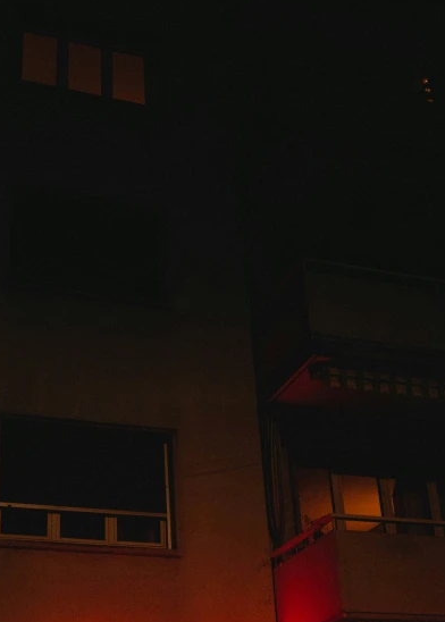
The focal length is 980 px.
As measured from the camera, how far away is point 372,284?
15111 mm

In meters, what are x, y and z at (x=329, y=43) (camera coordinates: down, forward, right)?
(-5.03, 18.60, 2.02)

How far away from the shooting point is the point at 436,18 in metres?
19.0

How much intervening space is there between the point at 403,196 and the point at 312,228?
1.79 m

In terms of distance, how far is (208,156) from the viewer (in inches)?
658

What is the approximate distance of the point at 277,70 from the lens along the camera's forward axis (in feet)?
58.9

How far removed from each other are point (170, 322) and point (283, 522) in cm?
338

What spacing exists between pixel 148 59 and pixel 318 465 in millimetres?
7911

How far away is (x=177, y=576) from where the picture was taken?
1244cm

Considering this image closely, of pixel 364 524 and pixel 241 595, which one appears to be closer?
pixel 241 595

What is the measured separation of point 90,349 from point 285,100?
21.3 feet

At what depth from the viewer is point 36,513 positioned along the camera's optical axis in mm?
12397

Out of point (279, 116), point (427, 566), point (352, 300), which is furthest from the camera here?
point (279, 116)

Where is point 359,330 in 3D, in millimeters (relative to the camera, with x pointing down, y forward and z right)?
(298, 14620, 2045)

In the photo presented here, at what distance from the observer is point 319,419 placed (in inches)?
605

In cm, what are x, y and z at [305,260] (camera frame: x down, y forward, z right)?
(-76, 1472, 125)

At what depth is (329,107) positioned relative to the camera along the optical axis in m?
17.5

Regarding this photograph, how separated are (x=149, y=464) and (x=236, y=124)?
7289mm

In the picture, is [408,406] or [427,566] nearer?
[427,566]

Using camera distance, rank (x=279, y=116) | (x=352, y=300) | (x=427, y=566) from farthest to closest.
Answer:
1. (x=279, y=116)
2. (x=352, y=300)
3. (x=427, y=566)

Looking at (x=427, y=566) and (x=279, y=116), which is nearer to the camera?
(x=427, y=566)

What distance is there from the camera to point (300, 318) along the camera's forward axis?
1451 centimetres

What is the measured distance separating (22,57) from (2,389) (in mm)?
6449
